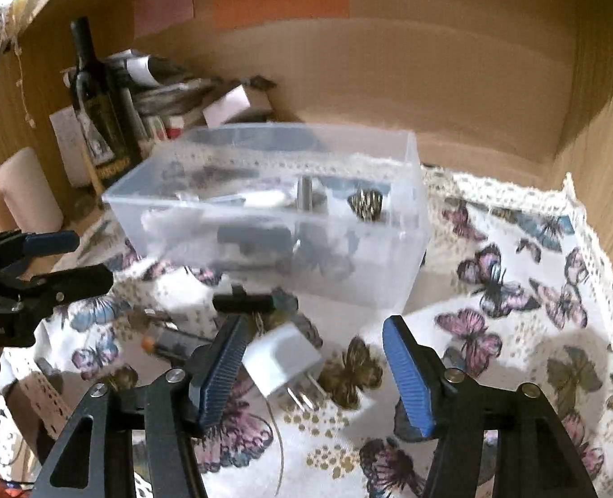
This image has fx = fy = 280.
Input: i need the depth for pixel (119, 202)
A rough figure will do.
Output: Estimated at 0.19 meters.
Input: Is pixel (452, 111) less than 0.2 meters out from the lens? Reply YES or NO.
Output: NO.
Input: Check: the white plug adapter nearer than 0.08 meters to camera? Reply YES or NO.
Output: NO.
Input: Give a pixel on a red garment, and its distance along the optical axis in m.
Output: This image doesn't seem to have a red garment in it.
